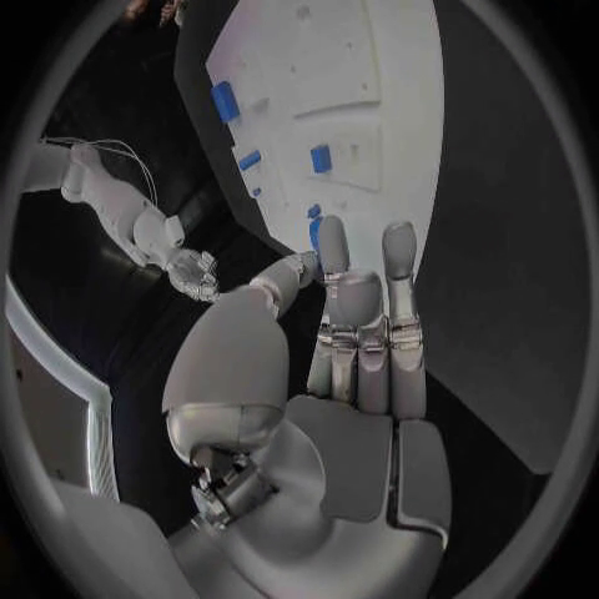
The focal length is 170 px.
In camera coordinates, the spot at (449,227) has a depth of 11cm.
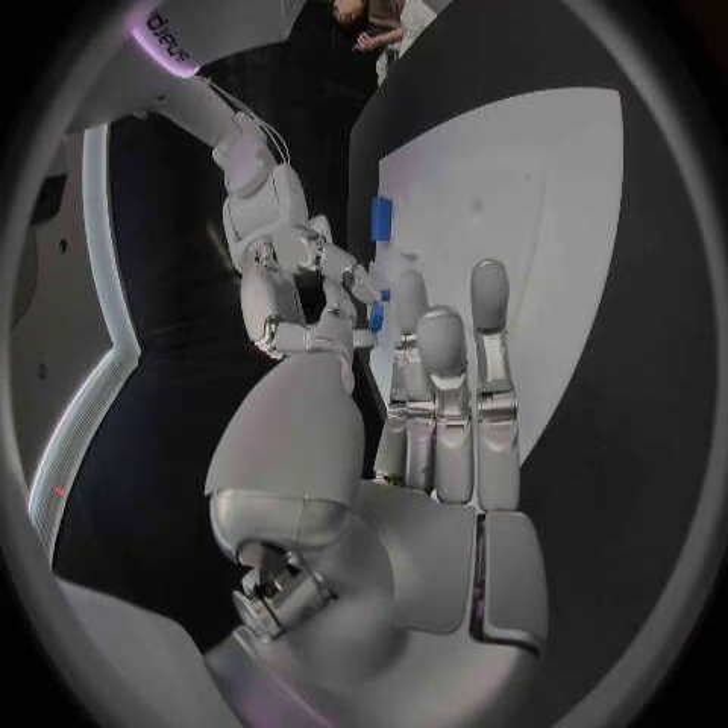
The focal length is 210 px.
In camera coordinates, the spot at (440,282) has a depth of 20cm.
